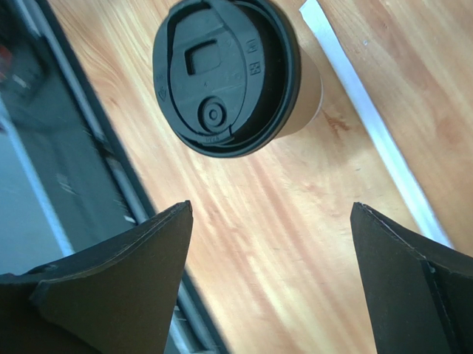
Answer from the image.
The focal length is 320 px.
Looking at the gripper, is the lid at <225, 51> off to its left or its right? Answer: left
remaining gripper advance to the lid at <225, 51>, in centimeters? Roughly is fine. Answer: 6
